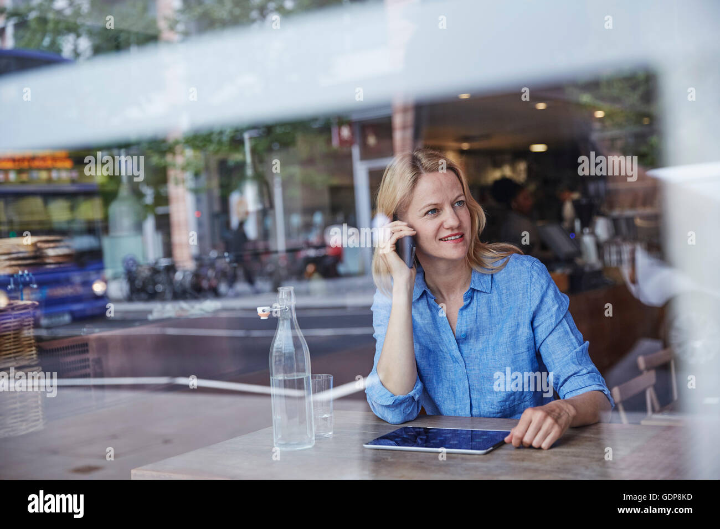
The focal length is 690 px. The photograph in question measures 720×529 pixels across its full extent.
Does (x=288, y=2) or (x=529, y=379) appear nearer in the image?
(x=529, y=379)

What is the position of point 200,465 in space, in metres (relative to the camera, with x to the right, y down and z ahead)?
(-0.33, 0.42, 1.43)

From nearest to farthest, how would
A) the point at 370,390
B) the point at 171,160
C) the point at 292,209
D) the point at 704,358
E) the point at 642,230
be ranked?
1. the point at 370,390
2. the point at 704,358
3. the point at 642,230
4. the point at 171,160
5. the point at 292,209

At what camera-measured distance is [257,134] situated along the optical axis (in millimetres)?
9664

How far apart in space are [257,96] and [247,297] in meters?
2.83

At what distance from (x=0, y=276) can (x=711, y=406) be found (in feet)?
15.2

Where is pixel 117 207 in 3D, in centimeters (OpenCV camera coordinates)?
(-315, -74, 901)

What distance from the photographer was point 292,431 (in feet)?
5.01

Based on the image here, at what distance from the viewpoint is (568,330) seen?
69.1 inches

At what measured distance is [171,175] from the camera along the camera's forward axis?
35.3 feet

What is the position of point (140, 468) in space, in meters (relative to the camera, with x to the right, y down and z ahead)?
(-0.45, 0.42, 1.43)

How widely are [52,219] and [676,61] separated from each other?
21.1 feet

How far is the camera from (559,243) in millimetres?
5812

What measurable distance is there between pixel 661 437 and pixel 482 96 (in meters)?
7.08

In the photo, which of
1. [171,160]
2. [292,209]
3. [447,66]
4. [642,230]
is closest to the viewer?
[642,230]

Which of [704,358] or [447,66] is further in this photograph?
[447,66]

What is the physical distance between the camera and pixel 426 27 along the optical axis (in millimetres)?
8234

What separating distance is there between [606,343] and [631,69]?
3.39 m

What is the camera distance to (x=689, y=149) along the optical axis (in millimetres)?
5051

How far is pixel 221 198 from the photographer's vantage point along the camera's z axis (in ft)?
36.8

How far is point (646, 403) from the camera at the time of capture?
15.4 ft

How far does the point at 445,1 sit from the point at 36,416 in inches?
236

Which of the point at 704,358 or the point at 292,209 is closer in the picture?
the point at 704,358
